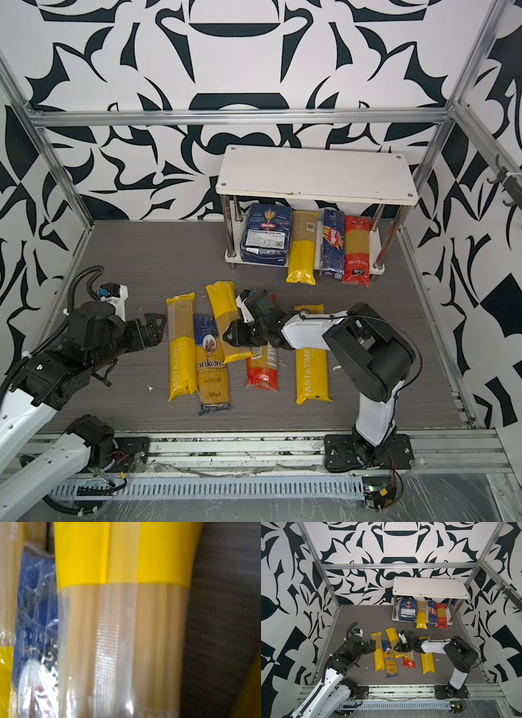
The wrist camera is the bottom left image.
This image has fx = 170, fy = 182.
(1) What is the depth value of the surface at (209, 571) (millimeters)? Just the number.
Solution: 85
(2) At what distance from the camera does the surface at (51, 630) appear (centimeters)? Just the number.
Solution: 10.7
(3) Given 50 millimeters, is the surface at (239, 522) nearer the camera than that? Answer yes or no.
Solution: no
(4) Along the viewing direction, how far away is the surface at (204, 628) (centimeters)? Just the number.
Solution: 8.7
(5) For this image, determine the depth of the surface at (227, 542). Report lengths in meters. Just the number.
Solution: 0.081
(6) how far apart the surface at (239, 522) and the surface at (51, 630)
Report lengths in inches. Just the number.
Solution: 4.4
